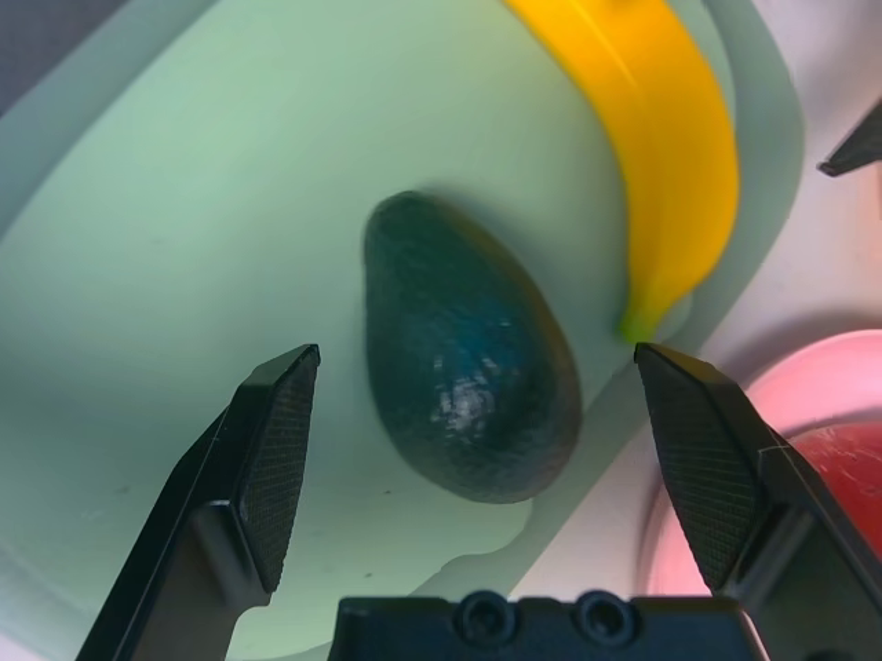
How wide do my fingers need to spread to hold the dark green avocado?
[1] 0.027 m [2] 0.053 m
2
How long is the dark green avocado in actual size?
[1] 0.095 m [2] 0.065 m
1
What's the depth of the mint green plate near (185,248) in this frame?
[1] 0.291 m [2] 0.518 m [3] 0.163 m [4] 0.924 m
3
